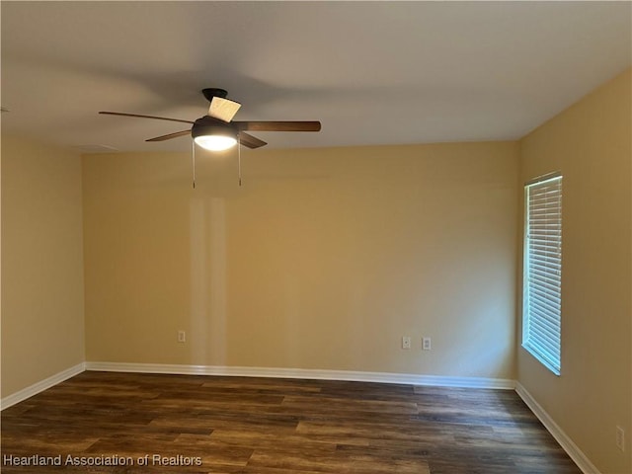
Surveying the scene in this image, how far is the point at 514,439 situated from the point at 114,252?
4378 millimetres

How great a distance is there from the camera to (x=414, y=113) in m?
3.03

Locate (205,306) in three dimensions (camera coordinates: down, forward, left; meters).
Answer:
(0.79, 4.52, 1.24)

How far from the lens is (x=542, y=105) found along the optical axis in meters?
2.86

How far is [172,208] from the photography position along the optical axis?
4547mm

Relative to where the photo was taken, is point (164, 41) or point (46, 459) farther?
point (46, 459)

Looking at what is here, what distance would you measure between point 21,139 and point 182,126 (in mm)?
1663

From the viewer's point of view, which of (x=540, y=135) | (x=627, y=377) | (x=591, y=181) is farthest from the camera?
(x=540, y=135)

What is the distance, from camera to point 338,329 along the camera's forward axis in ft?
14.2

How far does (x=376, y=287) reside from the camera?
4.28 m

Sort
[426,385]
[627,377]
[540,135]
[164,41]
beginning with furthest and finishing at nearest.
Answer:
[426,385] → [540,135] → [627,377] → [164,41]

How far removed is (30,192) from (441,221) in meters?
4.11

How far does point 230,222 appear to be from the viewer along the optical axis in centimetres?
447

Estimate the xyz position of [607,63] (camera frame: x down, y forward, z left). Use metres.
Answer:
(-0.91, 2.12, -1.54)

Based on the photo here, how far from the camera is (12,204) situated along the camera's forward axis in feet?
12.1

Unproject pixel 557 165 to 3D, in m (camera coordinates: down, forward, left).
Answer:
(-0.56, 3.14, -1.89)

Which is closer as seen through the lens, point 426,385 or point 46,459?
point 46,459

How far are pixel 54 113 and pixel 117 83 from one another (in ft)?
3.17

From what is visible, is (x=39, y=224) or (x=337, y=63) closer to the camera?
(x=337, y=63)

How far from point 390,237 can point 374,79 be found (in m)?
2.17

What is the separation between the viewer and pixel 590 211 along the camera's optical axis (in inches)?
103

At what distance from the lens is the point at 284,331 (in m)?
4.41

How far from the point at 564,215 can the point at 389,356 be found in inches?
86.8
